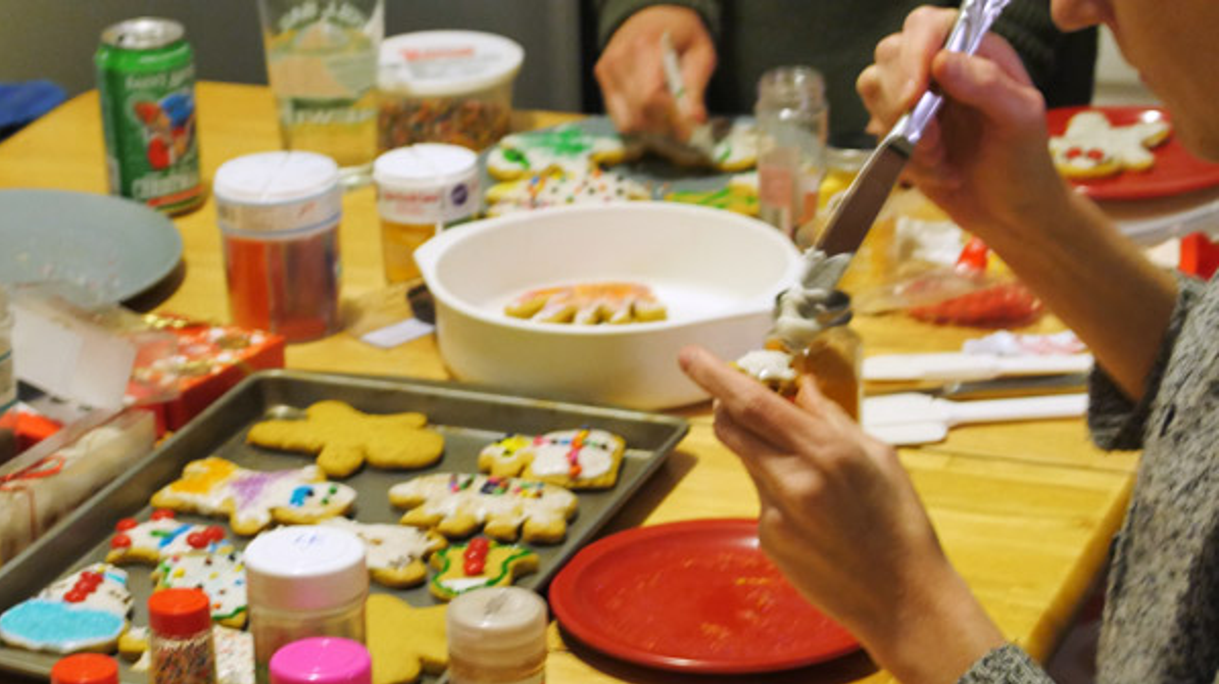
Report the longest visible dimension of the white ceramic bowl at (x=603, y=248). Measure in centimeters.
21.6

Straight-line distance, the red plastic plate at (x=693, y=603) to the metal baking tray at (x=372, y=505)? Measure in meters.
0.203

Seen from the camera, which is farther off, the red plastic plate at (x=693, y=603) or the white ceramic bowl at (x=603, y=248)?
white ceramic bowl

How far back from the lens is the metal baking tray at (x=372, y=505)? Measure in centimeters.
160.8

